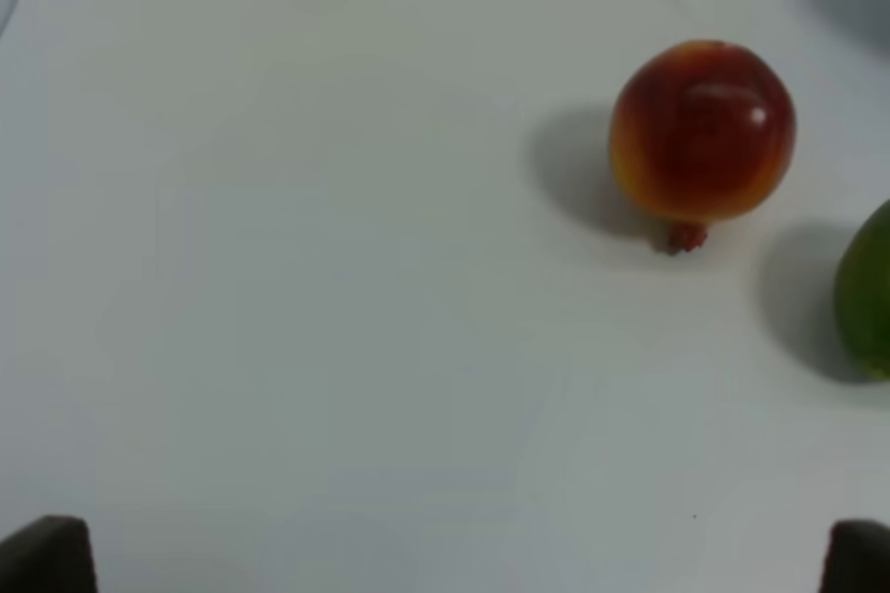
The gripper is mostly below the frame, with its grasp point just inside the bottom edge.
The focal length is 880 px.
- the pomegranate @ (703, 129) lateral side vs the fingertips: right
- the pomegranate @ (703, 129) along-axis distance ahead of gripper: 27.5 cm
